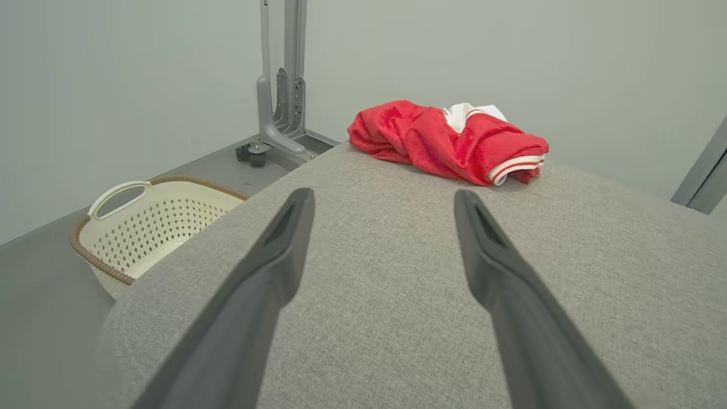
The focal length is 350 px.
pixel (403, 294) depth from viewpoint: 26.2 cm.
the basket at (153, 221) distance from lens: 70.6 cm.
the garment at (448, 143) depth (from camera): 38.5 cm.
